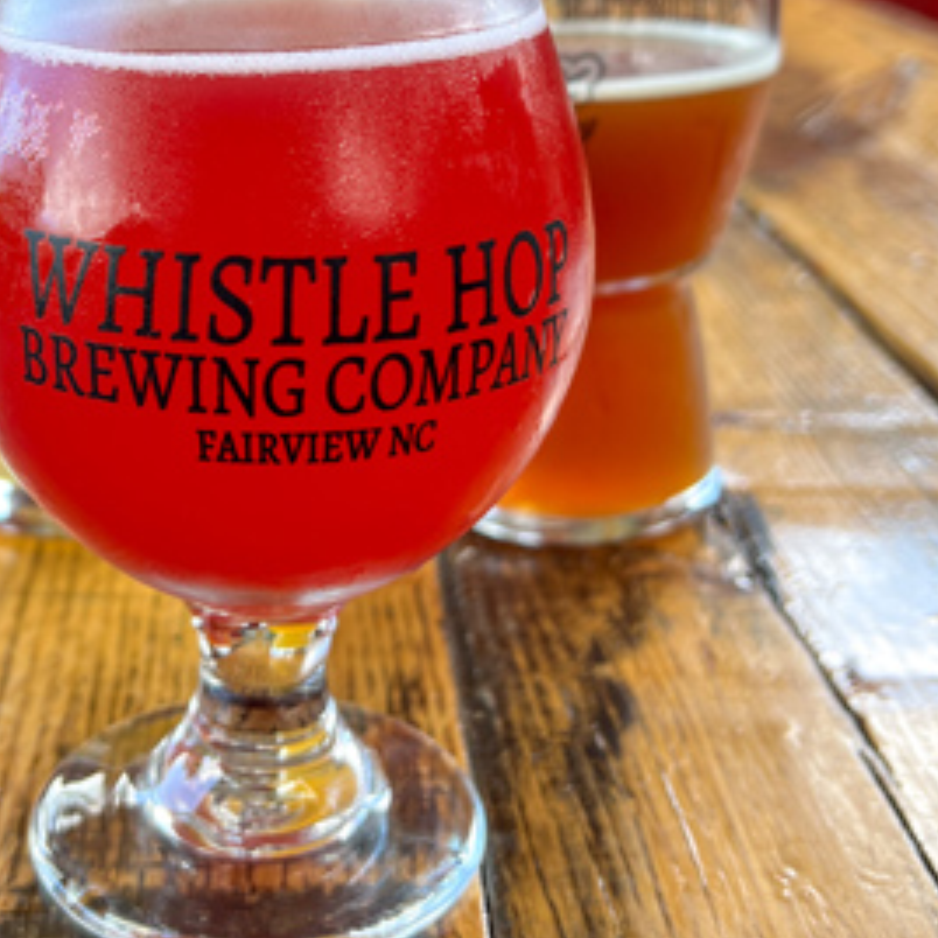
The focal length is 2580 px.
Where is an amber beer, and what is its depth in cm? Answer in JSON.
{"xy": [642, 267], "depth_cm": 51.1}
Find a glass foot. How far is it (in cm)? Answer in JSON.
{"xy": [257, 890], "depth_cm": 39.3}
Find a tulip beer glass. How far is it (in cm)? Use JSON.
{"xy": [271, 351], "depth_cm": 37.0}
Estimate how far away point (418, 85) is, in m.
0.377
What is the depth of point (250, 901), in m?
0.390
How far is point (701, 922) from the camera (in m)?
0.383
